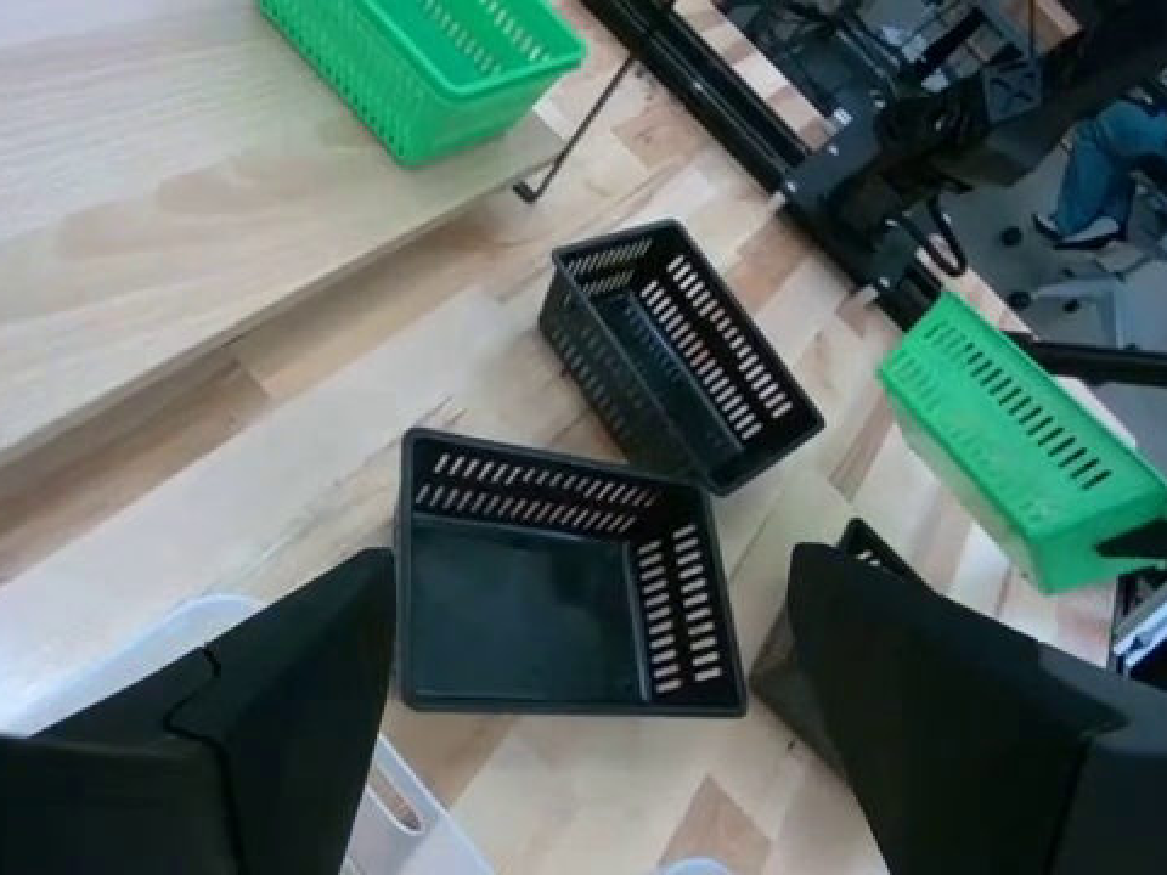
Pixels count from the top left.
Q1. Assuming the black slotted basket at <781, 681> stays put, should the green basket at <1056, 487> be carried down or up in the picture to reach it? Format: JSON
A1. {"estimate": "down"}

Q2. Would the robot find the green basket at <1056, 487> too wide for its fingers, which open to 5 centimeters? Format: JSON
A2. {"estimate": true}

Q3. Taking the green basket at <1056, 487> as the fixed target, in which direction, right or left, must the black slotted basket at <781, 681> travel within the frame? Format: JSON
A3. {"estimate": "right"}

